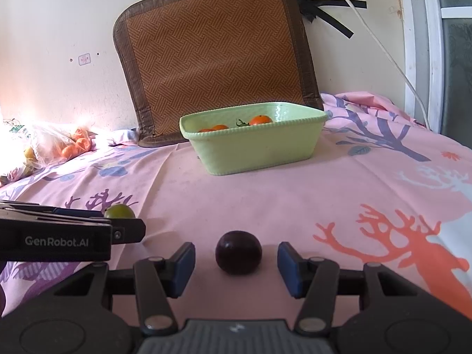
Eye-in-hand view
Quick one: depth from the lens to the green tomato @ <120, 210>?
It's roughly 17.5 cm from the lens.
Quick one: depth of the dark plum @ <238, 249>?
It's roughly 13.5 cm from the lens.
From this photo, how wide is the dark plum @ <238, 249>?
Close to 2.5 cm.
